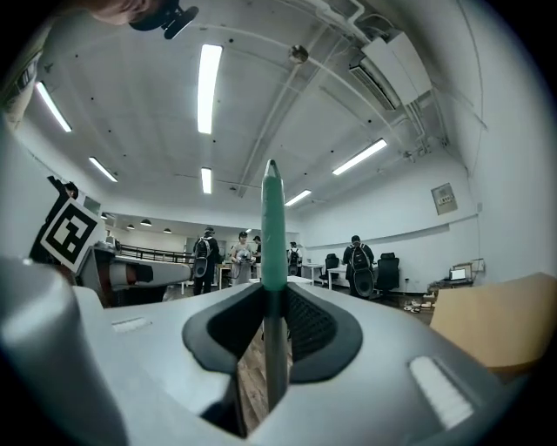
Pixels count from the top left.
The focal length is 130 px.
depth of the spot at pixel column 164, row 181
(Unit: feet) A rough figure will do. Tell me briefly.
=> 12ft or so.
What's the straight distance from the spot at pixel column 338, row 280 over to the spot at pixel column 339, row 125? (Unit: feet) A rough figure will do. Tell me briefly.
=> It comes to 14ft.
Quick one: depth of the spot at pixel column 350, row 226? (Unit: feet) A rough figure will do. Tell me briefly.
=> I'd say 12ft.
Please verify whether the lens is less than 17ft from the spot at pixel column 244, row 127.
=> Yes.
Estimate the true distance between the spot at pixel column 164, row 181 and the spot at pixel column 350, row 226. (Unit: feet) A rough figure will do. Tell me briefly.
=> The distance is about 21ft.
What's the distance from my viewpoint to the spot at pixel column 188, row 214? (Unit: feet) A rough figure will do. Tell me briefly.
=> Estimated at 13ft.
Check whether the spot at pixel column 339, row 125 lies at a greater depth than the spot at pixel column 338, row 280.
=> No.
